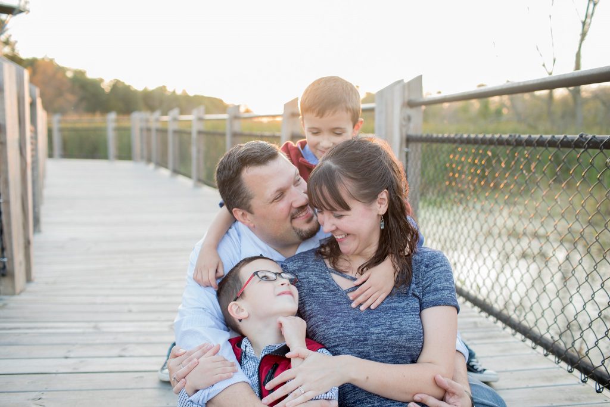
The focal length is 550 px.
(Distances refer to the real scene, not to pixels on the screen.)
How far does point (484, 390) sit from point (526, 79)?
1271 millimetres

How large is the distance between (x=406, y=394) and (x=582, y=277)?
3.96 m

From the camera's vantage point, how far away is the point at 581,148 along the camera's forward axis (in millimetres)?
1952

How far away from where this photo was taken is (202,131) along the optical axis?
925cm

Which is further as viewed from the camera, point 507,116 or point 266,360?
point 507,116

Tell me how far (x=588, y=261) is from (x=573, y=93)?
1.83 metres

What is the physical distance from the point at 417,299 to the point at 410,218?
0.41 m

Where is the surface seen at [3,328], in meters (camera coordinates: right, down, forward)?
(-1.60, 0.66, 2.90)

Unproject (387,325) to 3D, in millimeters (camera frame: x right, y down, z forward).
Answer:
(248, 365, 1644)

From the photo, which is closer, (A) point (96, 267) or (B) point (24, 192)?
(B) point (24, 192)

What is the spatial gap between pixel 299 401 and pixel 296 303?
1.04ft

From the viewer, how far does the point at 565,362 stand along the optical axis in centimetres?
248

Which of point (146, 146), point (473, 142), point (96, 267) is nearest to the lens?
point (473, 142)

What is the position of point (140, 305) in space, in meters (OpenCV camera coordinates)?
(-1.01, 0.63, 3.36)

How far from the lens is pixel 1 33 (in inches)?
138

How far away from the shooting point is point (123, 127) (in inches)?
672

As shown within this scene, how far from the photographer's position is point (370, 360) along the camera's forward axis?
1595mm

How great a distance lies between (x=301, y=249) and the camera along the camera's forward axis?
210cm

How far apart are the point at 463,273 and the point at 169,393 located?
11.5ft

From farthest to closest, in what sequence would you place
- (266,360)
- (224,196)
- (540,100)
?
(540,100) → (224,196) → (266,360)

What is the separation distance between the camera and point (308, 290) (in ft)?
5.77

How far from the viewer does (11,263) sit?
3393 mm

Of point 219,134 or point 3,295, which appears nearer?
point 3,295
